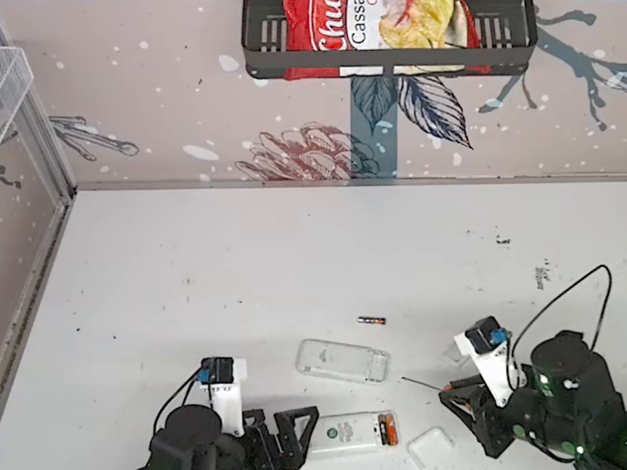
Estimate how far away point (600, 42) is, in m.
1.07
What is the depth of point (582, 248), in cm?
114.1
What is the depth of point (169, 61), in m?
1.09
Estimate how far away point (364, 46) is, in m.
0.90
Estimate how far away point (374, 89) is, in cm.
113.7
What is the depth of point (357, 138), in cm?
121.6
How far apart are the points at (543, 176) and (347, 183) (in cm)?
38.3
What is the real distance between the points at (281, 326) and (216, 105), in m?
0.41
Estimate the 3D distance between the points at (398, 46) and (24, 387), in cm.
73.4
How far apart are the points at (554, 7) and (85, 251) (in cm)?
87.2
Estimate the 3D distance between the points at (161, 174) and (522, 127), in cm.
68.2
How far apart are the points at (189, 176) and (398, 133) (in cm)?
40.7
